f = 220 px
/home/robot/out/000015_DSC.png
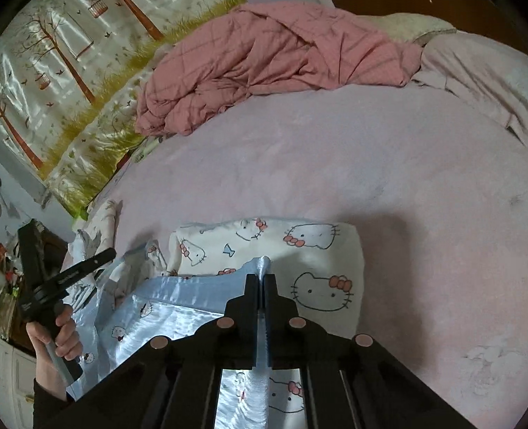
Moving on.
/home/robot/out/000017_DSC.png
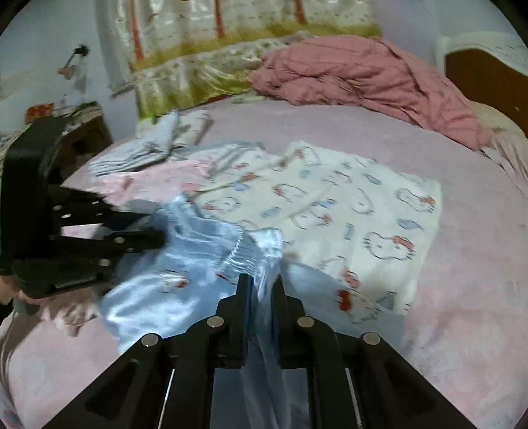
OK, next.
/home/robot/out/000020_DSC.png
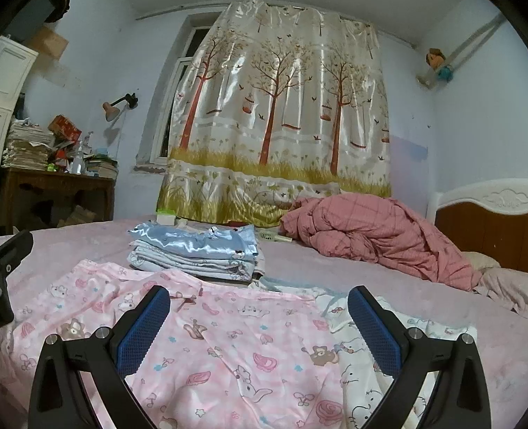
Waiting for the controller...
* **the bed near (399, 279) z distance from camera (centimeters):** 60.4
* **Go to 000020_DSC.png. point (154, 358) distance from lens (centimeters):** 16.3
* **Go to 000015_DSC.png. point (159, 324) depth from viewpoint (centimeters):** 20.4
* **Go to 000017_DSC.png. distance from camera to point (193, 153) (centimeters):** 44.1
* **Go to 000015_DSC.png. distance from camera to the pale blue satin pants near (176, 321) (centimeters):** 19.5
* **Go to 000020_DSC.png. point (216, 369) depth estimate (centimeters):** 16.1
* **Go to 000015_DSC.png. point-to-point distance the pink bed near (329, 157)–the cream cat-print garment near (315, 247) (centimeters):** 13.6
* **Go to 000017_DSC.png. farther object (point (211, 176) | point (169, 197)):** point (211, 176)
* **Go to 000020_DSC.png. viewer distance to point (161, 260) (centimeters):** 40.6
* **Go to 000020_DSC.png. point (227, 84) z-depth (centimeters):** 115.1
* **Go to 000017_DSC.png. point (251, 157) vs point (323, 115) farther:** point (323, 115)
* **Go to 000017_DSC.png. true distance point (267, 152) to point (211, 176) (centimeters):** 11.8
